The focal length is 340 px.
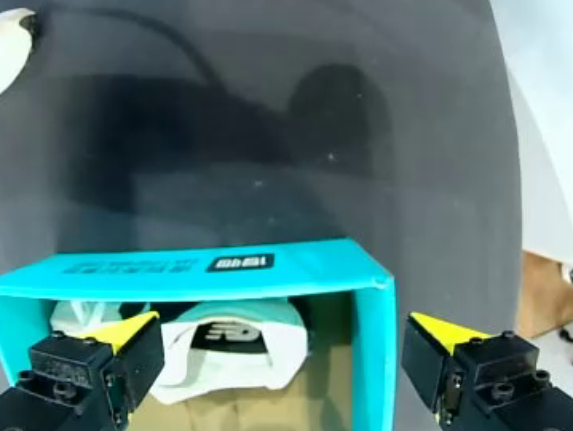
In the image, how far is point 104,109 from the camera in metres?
0.339

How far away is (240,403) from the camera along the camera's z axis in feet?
1.236

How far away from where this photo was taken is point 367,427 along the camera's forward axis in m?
0.298

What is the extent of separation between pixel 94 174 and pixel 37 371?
33.5cm

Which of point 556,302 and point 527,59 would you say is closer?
point 527,59

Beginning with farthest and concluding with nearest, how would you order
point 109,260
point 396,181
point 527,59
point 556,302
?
point 556,302 → point 527,59 → point 396,181 → point 109,260

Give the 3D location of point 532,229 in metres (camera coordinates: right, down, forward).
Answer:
(0.840, 0.063, 0.935)

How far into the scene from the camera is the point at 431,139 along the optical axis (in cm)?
34.8

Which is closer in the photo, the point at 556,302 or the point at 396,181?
the point at 396,181

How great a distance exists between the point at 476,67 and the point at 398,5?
12.3cm

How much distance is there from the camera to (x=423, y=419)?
389 mm

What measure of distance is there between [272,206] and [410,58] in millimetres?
231

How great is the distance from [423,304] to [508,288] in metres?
0.130

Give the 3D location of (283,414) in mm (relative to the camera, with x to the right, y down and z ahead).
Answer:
(-4, 255, 379)

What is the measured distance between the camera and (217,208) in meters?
0.353

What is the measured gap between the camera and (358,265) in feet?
0.833

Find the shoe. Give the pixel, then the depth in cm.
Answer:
(232, 351), 31.8 cm

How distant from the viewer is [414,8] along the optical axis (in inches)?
12.95
